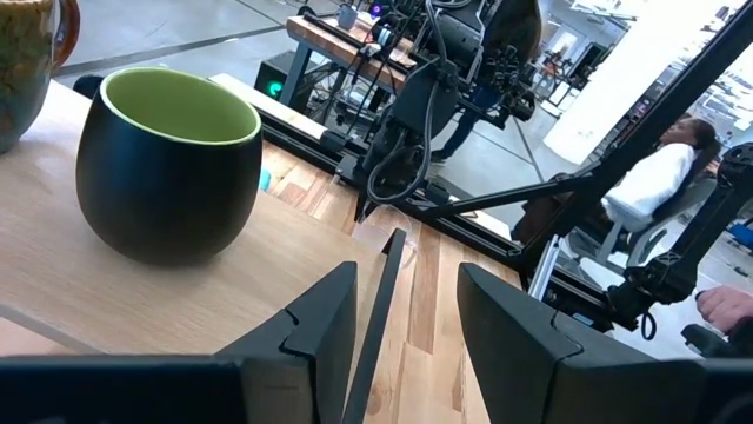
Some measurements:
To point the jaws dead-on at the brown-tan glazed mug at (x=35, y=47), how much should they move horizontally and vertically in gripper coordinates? Left 219 mm / up 73 mm.
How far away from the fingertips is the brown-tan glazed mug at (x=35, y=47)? About 276 mm.
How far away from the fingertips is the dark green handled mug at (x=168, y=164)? About 157 mm.
